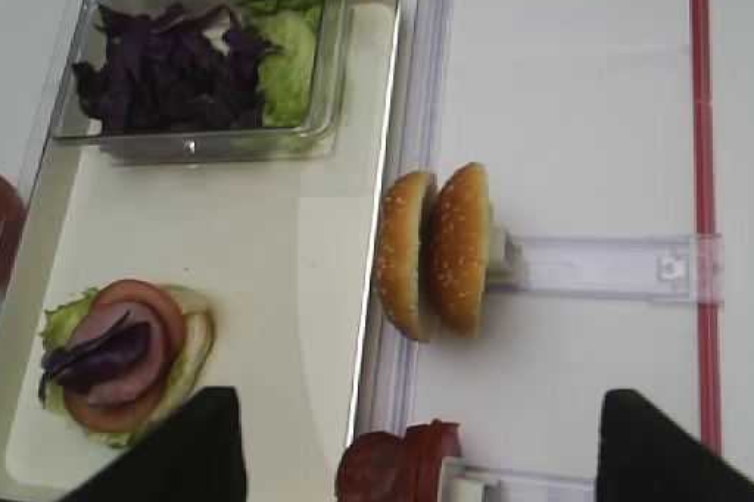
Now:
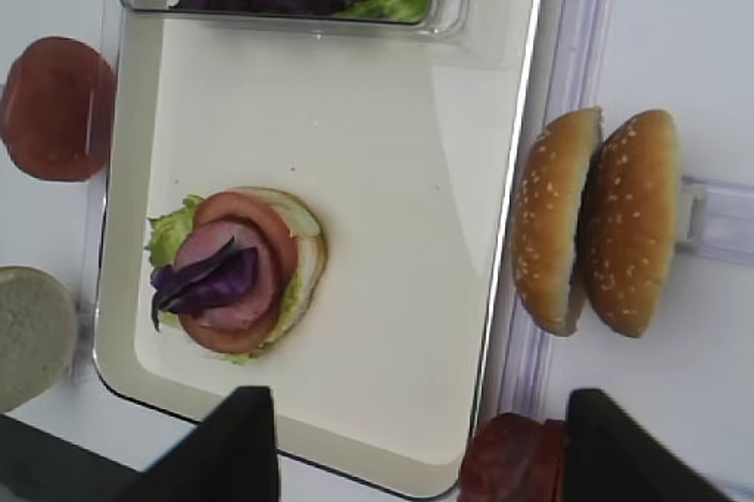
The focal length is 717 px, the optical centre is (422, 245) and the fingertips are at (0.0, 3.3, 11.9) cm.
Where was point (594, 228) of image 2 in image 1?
[435, 245]
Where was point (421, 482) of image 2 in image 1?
out of view
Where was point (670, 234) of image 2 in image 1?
[485, 228]
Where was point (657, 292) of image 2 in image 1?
[482, 271]
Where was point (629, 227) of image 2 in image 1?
[458, 229]
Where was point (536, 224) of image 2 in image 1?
[390, 226]
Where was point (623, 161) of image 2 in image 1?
[451, 189]
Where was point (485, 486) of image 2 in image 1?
[358, 484]
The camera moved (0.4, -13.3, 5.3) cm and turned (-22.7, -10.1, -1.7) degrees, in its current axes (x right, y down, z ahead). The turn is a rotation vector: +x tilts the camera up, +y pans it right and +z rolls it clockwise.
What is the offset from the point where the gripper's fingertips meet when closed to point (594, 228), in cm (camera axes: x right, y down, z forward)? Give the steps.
In image 1: (435, 245)
Lens distortion: small
Without the rotation = (435, 245) rotated by (22.7, 10.1, 1.7) degrees = (576, -56)
Parallax in y = -56 − 228 = -284 px
Pixels from centre = -56 − 245 = -301 px
Depth = (focal length × move down − pixels from centre × move ahead) ÷ parallax = (717 × (-13.3) − (-301) × 5.3) ÷ (-284) = (-9536.1 − (-1595.3)) ÷ (-284) = -7940.8 ÷ (-284) = 28.0 cm
Right of the camera = (x − centre x) × depth ÷ focal length = (594 − 422) × 28.0 ÷ 717 = 6.7 cm
Down from the camera = (y − centre y) × depth ÷ focal length = (228 − 245) × 28.0 ÷ 717 = -0.7 cm
From the fingertips = (right, down, depth) − fingertips = (6.7, -0.7, 28.0) − (0.0, 3.3, 11.9) = (6.7, -4.0, 16.1) cm
Between the fingers? no
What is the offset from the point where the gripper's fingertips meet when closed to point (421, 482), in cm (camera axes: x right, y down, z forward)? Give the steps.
In image 1: out of view, so can't triangulate
Depth ≈ 37.1 cm
Right of the camera = (x − centre x) × depth ÷ focal length = (421 − 422) × 37.1 ÷ 717 = -0.1 cm
Down from the camera = (y − centre y) × depth ÷ focal length = (482 − 245) × 37.1 ÷ 717 = 12.3 cm
From the fingertips = (right, down, depth) − fingertips = (-0.1, 12.3, 37.1) − (0.0, 3.3, 11.9) = (-0.1, 9.0, 25.2) cm
Between the fingers? no
